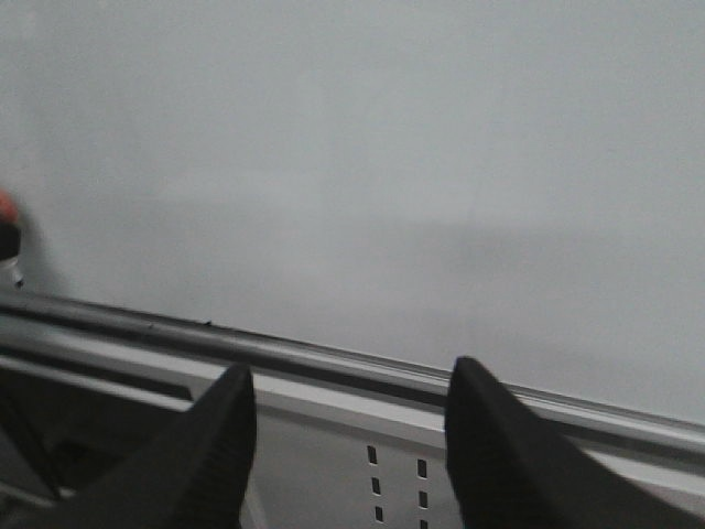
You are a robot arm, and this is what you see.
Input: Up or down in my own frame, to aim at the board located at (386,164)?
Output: Up
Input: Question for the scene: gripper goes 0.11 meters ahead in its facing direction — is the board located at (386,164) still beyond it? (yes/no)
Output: Yes
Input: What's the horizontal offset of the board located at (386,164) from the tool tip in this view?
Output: 0.016 meters right
